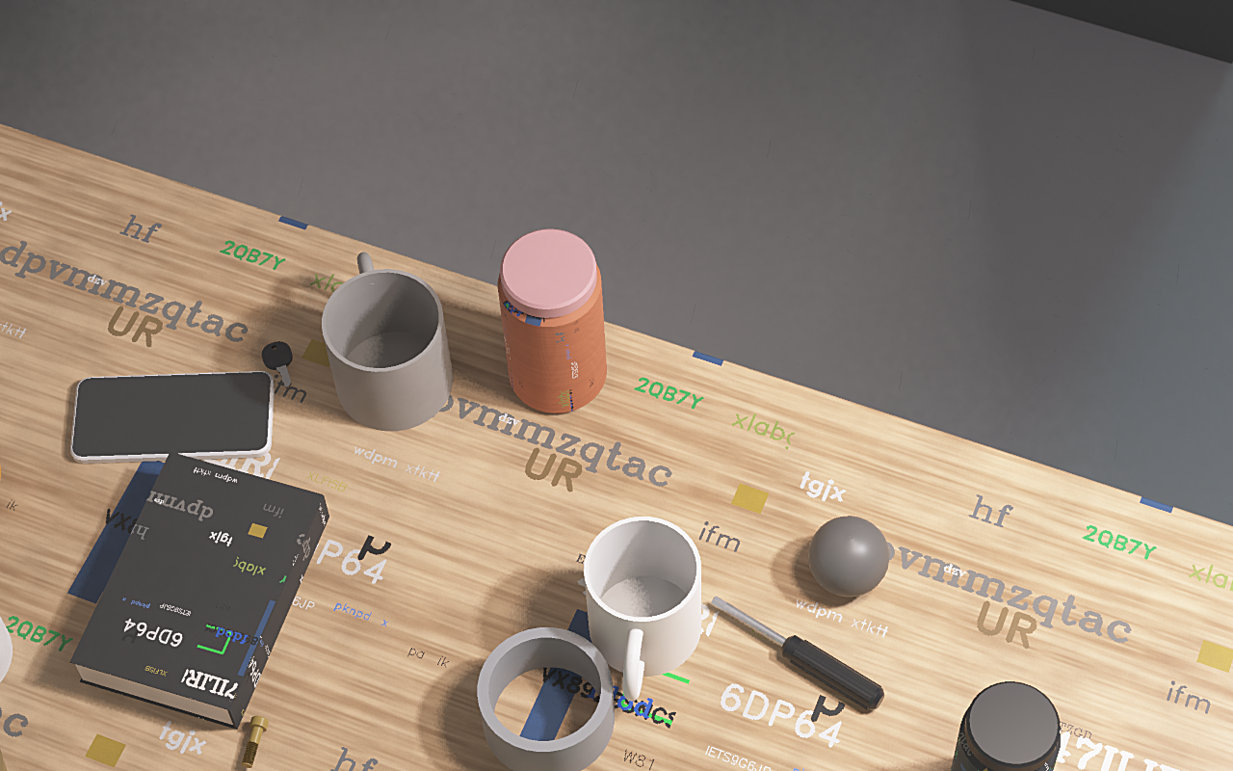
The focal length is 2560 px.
the jar near (553, 321) ↔ the mug near (384, 337) distance: 0.19 metres
the spot at (446, 40) → the spot at (1207, 141) length: 0.91 metres
the bolt near (254, 739) depth from viewpoint: 1.75 metres
distance from camera to the mug near (384, 337): 1.92 metres
